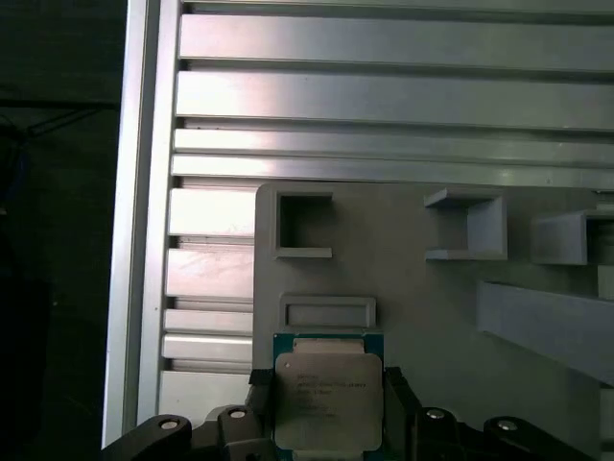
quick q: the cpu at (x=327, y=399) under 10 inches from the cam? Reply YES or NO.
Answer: YES
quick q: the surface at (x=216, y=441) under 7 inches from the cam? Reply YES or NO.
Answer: YES
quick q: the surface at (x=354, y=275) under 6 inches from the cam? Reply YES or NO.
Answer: NO
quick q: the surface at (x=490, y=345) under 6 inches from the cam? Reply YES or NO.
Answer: NO
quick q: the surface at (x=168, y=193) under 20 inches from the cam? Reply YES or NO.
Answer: YES
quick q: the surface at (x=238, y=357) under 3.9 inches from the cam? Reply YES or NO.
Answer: NO
